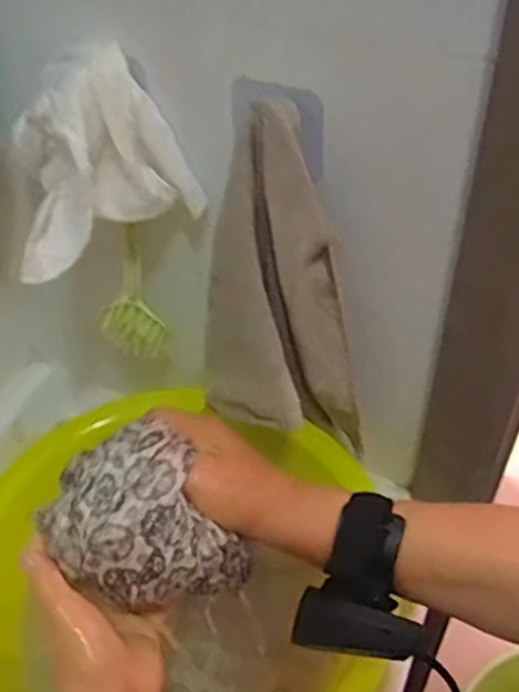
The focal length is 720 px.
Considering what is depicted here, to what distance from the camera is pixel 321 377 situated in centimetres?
53.5

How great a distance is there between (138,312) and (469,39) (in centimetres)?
31.1

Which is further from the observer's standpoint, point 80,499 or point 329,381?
point 329,381

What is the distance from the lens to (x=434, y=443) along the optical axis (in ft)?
1.883

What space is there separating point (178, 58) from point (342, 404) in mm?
265

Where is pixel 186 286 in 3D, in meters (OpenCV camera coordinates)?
(-0.061, -0.048, 0.608)

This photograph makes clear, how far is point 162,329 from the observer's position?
0.573 metres

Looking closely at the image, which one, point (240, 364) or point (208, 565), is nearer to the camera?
point (208, 565)

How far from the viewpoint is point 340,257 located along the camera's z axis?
46.4cm

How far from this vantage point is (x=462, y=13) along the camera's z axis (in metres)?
0.366

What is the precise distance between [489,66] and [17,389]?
1.675 ft

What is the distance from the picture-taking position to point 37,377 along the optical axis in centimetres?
70.6

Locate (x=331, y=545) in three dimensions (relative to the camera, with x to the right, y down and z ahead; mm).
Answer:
(40, 110, 385)

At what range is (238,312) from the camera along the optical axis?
0.490m

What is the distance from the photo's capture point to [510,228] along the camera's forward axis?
0.431 meters

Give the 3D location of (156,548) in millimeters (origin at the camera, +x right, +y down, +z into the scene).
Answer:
(-55, 108, 373)

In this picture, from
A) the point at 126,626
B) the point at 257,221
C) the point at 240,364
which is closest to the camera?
the point at 126,626

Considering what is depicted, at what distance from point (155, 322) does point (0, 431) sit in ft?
0.755

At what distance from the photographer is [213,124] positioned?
46.8 centimetres

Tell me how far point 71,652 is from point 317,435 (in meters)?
0.300

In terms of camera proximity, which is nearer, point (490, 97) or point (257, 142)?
point (490, 97)

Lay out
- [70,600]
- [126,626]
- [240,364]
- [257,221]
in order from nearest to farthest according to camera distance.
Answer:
[70,600] < [126,626] < [257,221] < [240,364]
